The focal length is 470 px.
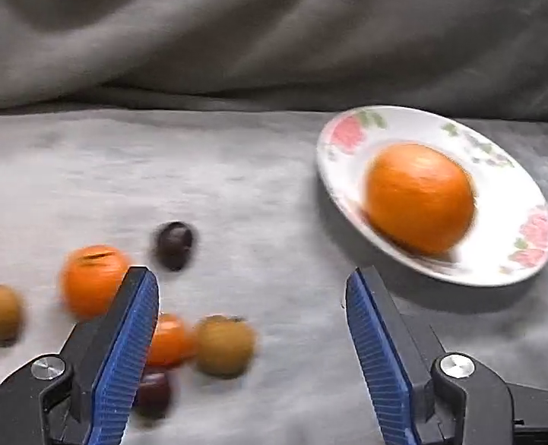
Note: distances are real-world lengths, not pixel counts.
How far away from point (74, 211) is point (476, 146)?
306 mm

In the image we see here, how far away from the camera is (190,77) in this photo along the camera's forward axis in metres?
0.34

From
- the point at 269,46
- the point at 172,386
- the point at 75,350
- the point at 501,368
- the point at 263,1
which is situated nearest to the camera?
the point at 75,350

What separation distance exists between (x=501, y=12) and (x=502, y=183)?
17.1 cm

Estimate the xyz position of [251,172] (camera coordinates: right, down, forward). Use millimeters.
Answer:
(-15, -33, 314)

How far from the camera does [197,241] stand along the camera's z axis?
10.31 inches

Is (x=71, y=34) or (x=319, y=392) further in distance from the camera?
(x=71, y=34)

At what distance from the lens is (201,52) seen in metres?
0.33

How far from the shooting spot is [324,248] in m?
0.28

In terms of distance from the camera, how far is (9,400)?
6.8 cm

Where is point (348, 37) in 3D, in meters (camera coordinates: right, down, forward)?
(0.060, -0.144, 0.345)

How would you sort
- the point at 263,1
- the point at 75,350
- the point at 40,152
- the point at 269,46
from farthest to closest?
the point at 269,46, the point at 263,1, the point at 40,152, the point at 75,350

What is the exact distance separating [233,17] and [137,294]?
256 mm

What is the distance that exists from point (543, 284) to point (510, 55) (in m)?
0.25

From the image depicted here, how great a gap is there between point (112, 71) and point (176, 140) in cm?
6.7

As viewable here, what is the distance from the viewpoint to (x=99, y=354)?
8.5 cm

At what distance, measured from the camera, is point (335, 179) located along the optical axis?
0.28 metres

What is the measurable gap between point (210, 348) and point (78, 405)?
126mm

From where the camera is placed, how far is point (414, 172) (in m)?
0.24

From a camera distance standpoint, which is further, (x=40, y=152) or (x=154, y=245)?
(x=40, y=152)

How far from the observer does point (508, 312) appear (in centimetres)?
26.7

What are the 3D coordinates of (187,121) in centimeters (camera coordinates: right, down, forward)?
(-6.5, -7.5, 33.9)

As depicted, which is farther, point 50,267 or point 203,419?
point 50,267
